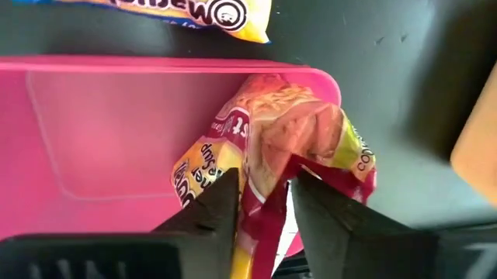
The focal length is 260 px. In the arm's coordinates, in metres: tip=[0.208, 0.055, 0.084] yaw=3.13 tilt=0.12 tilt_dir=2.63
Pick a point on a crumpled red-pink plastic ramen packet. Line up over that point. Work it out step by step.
Crumpled red-pink plastic ramen packet: at (271, 147)
Going straight down, the gripper lands at: (271, 181)
Gap right in the image ≈ -0.002 m
Gap up in the image ≈ 0.021 m
Image right, in the arm's axes = (cos(yaw), sin(yaw)) = (cos(3.13), sin(3.13)) = (-1.000, 0.012)
Image up, in the arm's axes = (-sin(yaw), cos(yaw)) = (-0.012, -1.000)
Move = gap right * image right + gap up * image up = -0.002 * (-1.000, 0.012) + 0.021 * (-0.012, -1.000) = (0.002, -0.021) m
Target = tip + move = (0.208, 0.055) + (0.002, -0.021) = (0.210, 0.034) m
Distance to move = sqrt(0.002^2 + (-0.021)^2) = 0.021 m
Lined up to begin with (within 0.02 m)? 0.021 >= 0.02, so no
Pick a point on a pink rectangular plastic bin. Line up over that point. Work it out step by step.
Pink rectangular plastic bin: at (116, 123)
Going straight down, the gripper lands at: (271, 181)
Gap right in the image ≈ -0.098 m
Gap up in the image ≈ -0.006 m, after correcting for the viewing angle (in raw pixels, the point is above the landing spot)
Image right, in the arm's axes = (cos(yaw), sin(yaw)) = (cos(3.13), sin(3.13)) = (-1.000, 0.012)
Image up, in the arm's axes = (-sin(yaw), cos(yaw)) = (-0.012, -1.000)
Move = gap right * image right + gap up * image up = -0.098 * (-1.000, 0.012) + (-0.006) * (-0.012, -1.000) = (0.098, 0.005) m
Target = tip + move = (0.208, 0.055) + (0.098, 0.005) = (0.306, 0.060) m
Distance to move = sqrt(0.098^2 + 0.005^2) = 0.098 m
Lined up to begin with (within 0.02 m)? 0.098 >= 0.02, so no
